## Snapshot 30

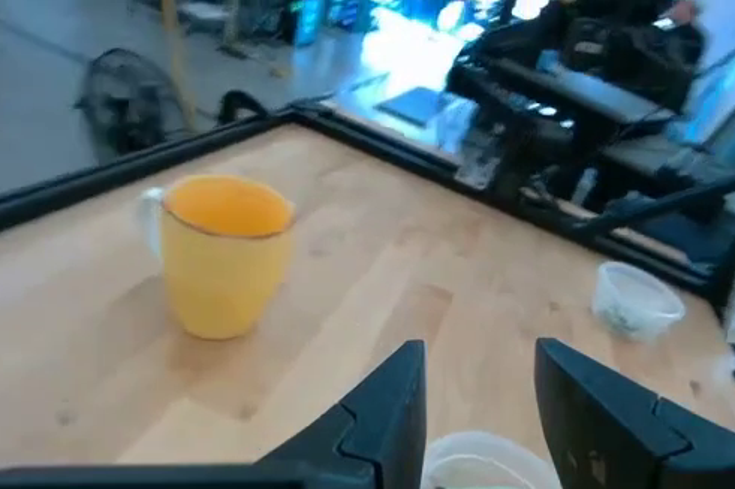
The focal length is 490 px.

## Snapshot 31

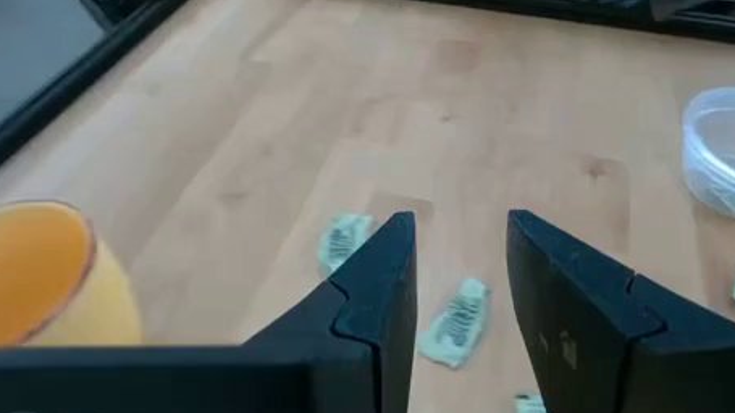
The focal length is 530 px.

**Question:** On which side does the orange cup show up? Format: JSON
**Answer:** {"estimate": "left"}

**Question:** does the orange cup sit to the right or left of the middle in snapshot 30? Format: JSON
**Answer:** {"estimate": "left"}

